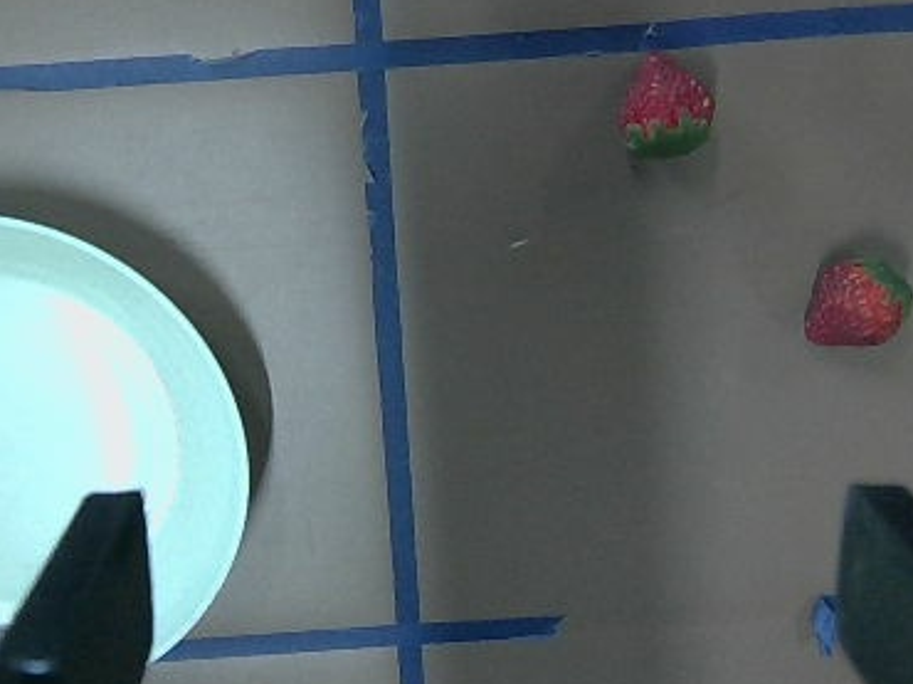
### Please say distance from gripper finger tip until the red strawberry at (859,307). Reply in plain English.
Straight-line range from the fingertips to the red strawberry at (859,307): 28.8 centimeters.

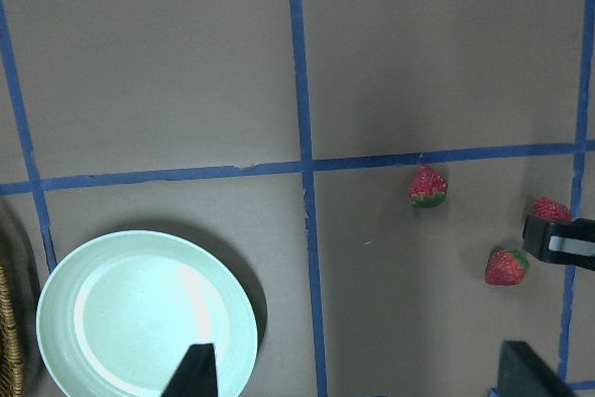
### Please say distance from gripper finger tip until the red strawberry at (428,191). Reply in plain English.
Straight-line range from the fingertips to the red strawberry at (428,191): 25.1 centimeters.

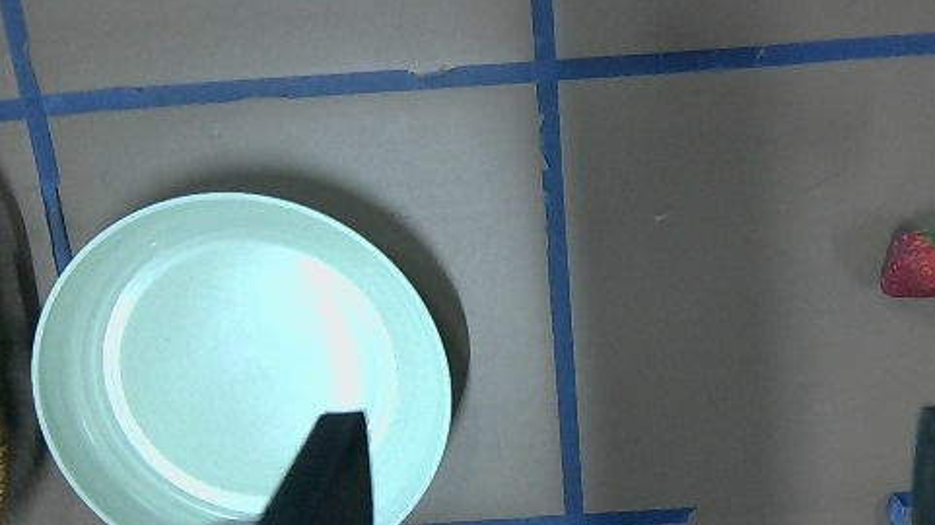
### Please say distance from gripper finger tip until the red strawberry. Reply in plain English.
Straight-line range from the fingertips to the red strawberry: 29.5 centimeters.

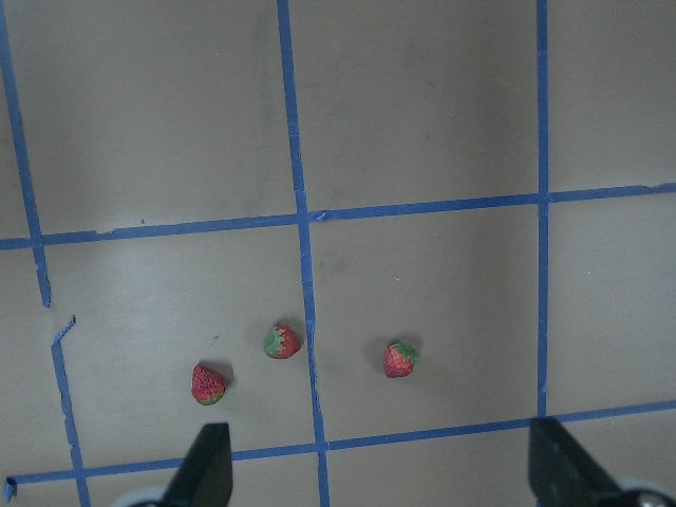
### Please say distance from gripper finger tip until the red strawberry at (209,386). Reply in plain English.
Straight-line range from the fingertips to the red strawberry at (209,386): 33.1 centimeters.

